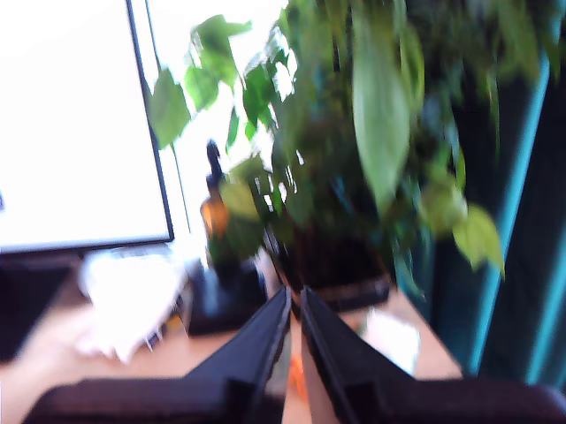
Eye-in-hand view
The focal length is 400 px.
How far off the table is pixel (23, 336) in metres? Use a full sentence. Measured up from the table, pixel (23, 336) is at 0.000 m.
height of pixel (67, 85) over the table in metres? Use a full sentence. Measured up from the table, pixel (67, 85) is at 0.279 m.
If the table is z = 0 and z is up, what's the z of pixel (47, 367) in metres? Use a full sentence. Pixel (47, 367) is 0.000 m above the table.
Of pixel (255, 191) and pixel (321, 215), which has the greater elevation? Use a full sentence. The one that's higher is pixel (255, 191).
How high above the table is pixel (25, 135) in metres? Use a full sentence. Pixel (25, 135) is 0.237 m above the table.
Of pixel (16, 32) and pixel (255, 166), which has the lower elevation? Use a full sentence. Of pixel (16, 32) and pixel (255, 166), pixel (255, 166) is lower.
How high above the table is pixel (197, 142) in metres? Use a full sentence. Measured up from the table, pixel (197, 142) is at 0.180 m.
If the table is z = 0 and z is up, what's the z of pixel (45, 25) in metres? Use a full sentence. Measured up from the table, pixel (45, 25) is at 0.328 m.
